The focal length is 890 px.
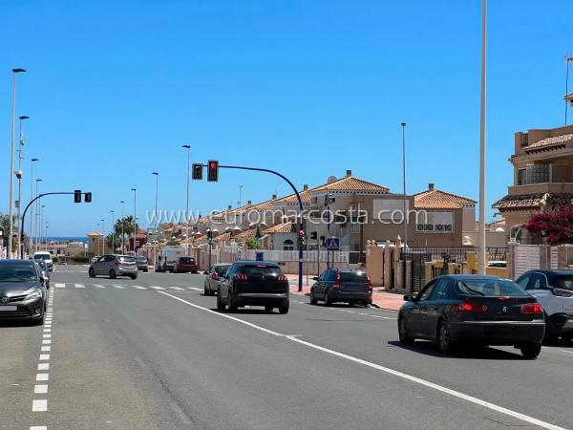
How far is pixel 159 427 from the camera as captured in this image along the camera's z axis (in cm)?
893

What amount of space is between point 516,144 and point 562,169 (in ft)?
13.6

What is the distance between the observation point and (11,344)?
17469 mm

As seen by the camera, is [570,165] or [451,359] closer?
[451,359]

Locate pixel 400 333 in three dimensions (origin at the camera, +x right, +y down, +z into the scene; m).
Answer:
(2.39, 2.47, 18.70)

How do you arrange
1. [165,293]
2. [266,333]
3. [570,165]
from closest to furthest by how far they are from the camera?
[266,333]
[165,293]
[570,165]

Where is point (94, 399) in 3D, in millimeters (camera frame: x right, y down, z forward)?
(-2295, 2204, 10656)

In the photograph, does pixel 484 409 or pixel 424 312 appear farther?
pixel 424 312

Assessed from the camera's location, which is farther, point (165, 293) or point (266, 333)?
point (165, 293)

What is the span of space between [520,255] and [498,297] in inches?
800

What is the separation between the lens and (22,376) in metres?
12.8

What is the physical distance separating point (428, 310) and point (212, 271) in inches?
1006

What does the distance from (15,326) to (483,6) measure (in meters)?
19.3

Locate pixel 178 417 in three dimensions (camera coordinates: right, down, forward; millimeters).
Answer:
(-1158, 2158, 9547)

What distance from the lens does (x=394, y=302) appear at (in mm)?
38750

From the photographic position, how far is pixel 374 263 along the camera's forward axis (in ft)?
174

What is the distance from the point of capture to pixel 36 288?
70.5ft

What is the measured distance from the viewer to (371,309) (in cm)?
3522

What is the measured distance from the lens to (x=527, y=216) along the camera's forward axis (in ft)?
161

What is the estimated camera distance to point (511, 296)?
1606 cm

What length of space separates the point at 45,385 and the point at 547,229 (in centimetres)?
3300

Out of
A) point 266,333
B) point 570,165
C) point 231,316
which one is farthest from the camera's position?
point 570,165

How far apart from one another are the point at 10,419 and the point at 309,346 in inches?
353
